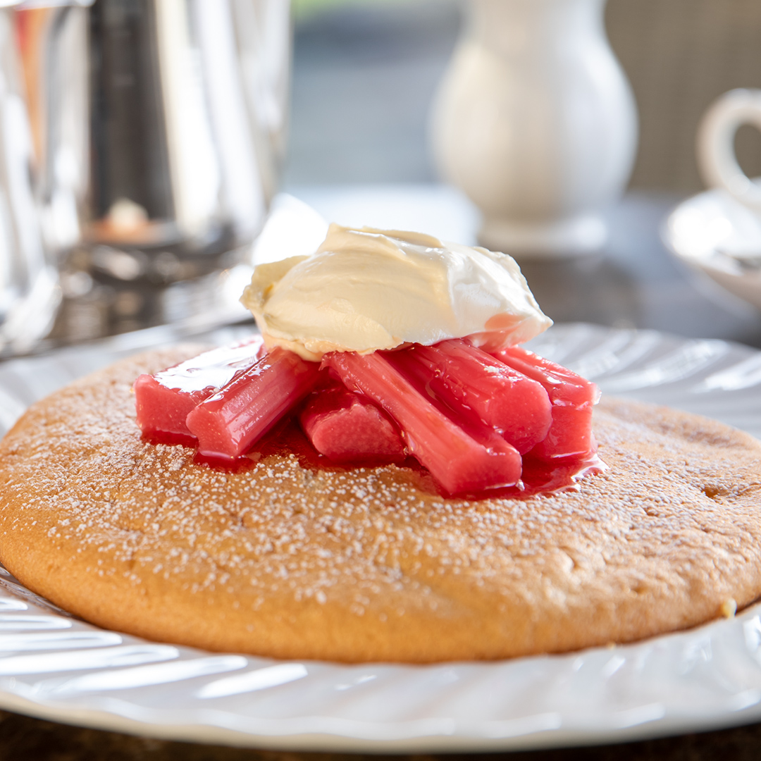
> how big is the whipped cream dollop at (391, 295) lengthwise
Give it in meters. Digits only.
0.071
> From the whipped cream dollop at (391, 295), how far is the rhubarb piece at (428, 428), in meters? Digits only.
0.034
